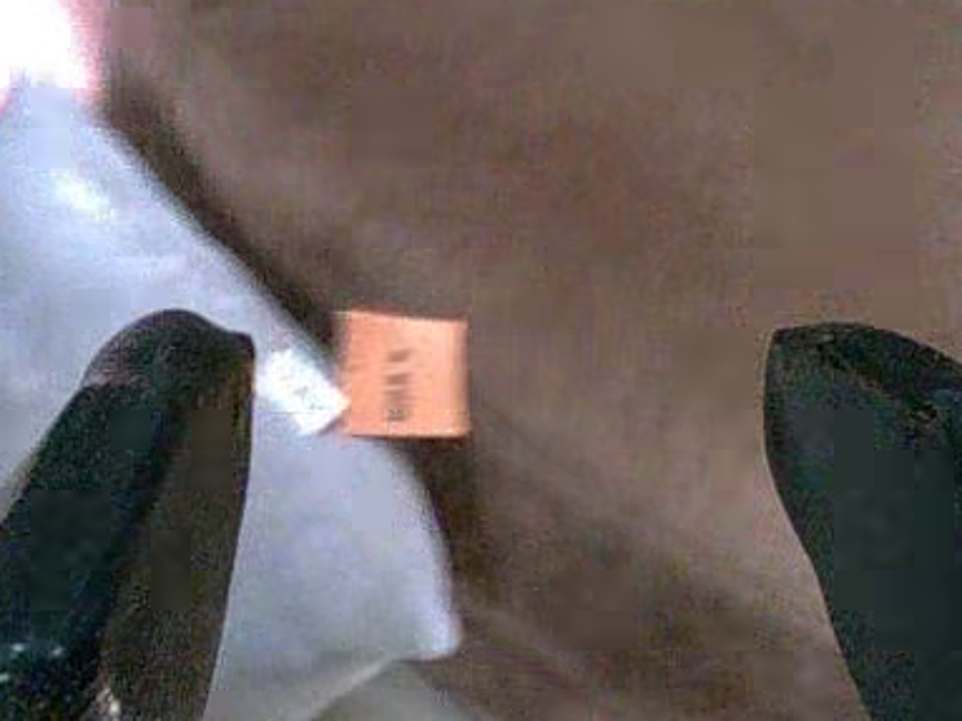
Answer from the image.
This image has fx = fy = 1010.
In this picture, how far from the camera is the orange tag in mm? 344
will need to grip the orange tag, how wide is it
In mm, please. 43
